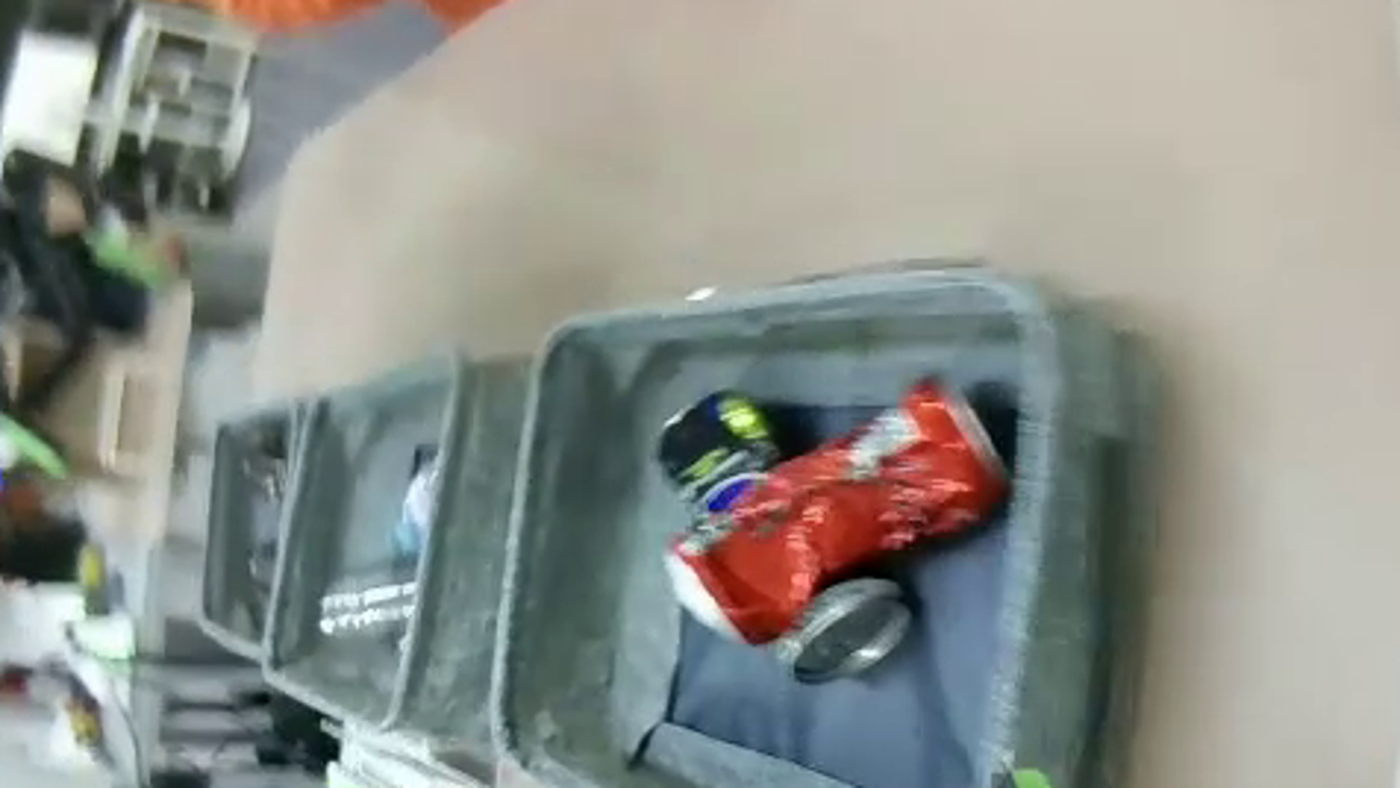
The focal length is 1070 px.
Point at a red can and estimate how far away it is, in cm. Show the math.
Position in the image: (913, 474)
Opposite edges: (686, 605), (984, 432)
Size in pixels = sqrt((984 - 686)^2 + (605 - 432)^2) = 345 px
Real size: about 13.1 cm
Distance = focal length * real size / size in pixels = 1070 * 13.1 / 345 = 40.6 cm
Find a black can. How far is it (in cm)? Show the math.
Position in the image: (716, 445)
Opposite edges: (678, 486), (757, 407)
Size in pixels = sqrt((757 - 678)^2 + (486 - 407)^2) = 112 px
Real size: about 5.0 cm
Distance = focal length * real size / size in pixels = 1070 * 5.0 / 112 = 47.8 cm
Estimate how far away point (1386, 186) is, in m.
0.28
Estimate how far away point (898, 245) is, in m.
0.46
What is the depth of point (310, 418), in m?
0.79
